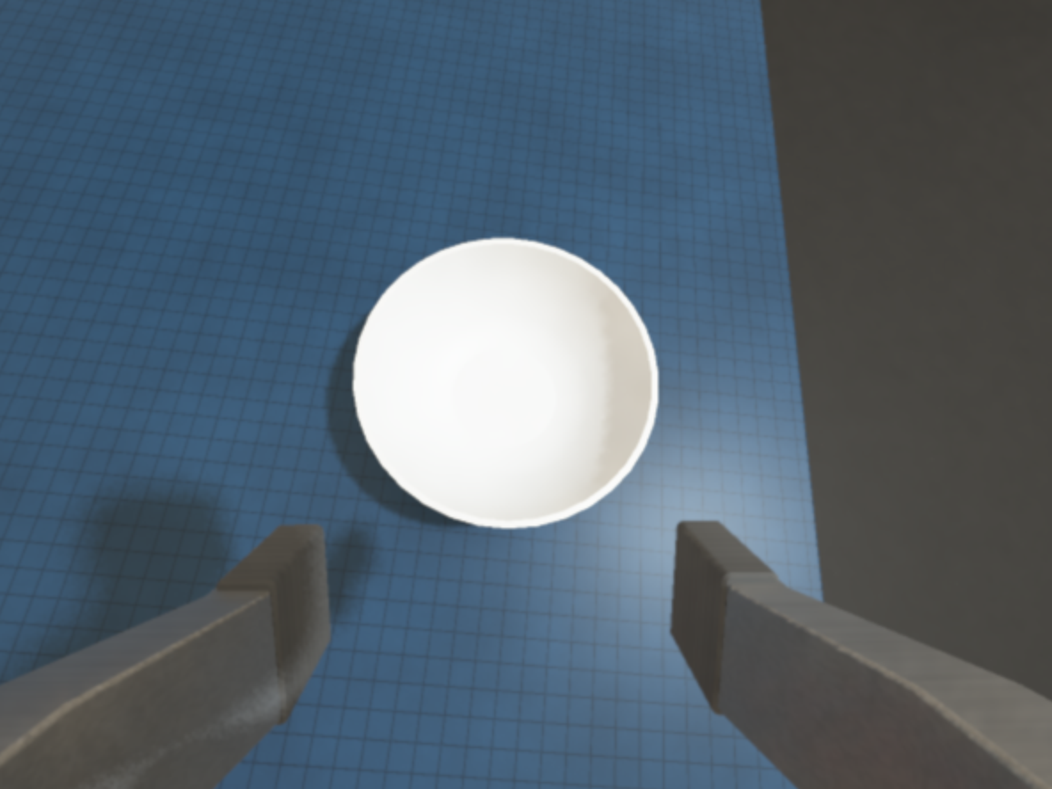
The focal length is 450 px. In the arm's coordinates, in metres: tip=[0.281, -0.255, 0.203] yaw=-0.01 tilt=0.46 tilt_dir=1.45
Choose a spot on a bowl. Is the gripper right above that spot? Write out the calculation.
Bowl: at (505, 382)
Spot straight below the gripper: (484, 545)
Error right in the image ≈ 0.013 m
Error up in the image ≈ 0.099 m
Image right, in the arm's axes = (cos(yaw), sin(yaw)) = (cos(-0.01), sin(-0.01)) = (1.000, -0.010)
Image up, in the arm's axes = (-sin(yaw), cos(yaw)) = (0.010, 1.000)
Move = error right · image right + error up · image up = 0.013 · (1.000, -0.010) + 0.099 · (0.010, 1.000) = (0.014, 0.099) m
New position = tip + move = (0.281, -0.255) + (0.014, 0.099) = (0.295, -0.156) m
Length of the move = √(0.014² + 0.099²) = 0.100 m
Lined up (within 0.02 m)? 0.100 ≥ 0.02, so no
